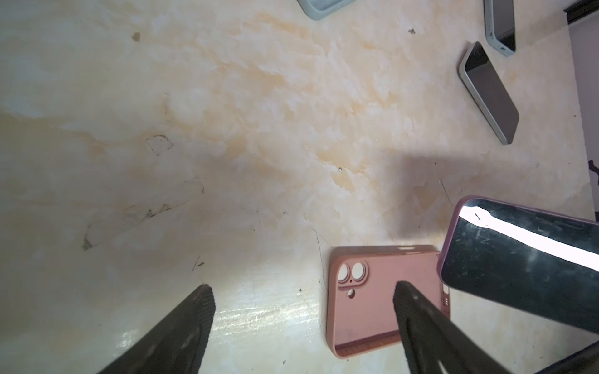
gripper pushed 8 cm where it points... still short of the pink phone case at column 362, row 330?
=> No.
Based on the hand-eye camera, up or down to aim at the pink phone case at column 362, row 330?
=> The gripper should go down.
Should the TCP slide left or right to align with the pink phone case at column 362, row 330?
=> Right, no doubt.
